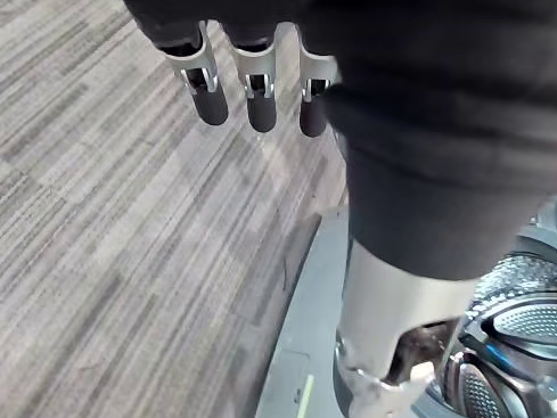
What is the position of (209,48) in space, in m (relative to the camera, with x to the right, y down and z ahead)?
(-0.024, -0.056, 0.120)

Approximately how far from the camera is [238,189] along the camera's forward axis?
0.775 meters

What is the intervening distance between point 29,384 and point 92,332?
0.305ft

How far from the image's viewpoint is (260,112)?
0.167 metres

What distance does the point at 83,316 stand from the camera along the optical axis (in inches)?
21.47

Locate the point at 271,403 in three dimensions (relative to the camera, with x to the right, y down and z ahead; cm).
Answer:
(-1.2, 37.5, 67.7)

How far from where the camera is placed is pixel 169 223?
65.5 centimetres

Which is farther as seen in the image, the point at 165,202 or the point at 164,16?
the point at 165,202

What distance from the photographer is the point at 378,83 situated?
0.163 feet

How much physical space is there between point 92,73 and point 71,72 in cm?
3.3

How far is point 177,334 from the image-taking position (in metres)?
0.632

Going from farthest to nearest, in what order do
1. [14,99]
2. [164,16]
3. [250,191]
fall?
[250,191] > [14,99] > [164,16]

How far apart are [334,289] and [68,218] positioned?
50.2 cm

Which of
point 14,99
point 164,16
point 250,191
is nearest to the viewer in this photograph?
point 164,16

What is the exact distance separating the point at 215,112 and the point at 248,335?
0.640 m

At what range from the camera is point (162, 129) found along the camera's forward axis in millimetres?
679

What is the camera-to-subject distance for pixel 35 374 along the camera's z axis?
50.0 cm

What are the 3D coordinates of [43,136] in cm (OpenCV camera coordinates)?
(-35.9, -11.3, 54.7)

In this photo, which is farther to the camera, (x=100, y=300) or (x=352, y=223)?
(x=100, y=300)

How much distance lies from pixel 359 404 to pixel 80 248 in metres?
0.547

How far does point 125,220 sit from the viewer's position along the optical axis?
60.6 centimetres

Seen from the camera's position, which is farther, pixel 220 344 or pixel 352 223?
pixel 220 344

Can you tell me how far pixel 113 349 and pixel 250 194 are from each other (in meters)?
0.393
